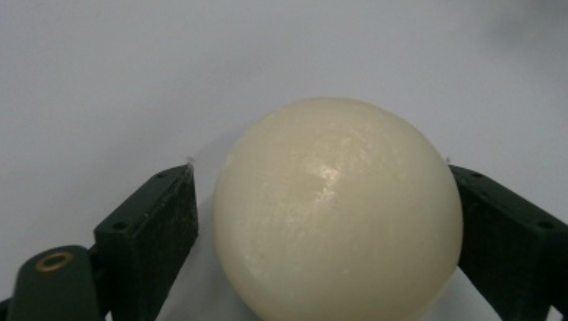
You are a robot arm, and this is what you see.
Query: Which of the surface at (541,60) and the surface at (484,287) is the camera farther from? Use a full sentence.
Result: Between the surface at (541,60) and the surface at (484,287), the object deeper in the scene is the surface at (541,60).
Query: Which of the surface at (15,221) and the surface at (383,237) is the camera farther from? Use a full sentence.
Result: Between the surface at (15,221) and the surface at (383,237), the object deeper in the scene is the surface at (15,221).
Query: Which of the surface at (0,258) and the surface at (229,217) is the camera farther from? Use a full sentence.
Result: Between the surface at (0,258) and the surface at (229,217), the object deeper in the scene is the surface at (0,258).
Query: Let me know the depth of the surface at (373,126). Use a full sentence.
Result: The surface at (373,126) sits 8.7cm from the camera.
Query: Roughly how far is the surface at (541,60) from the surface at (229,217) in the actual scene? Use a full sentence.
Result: As the crow flies, the surface at (541,60) to the surface at (229,217) is 16.5cm.
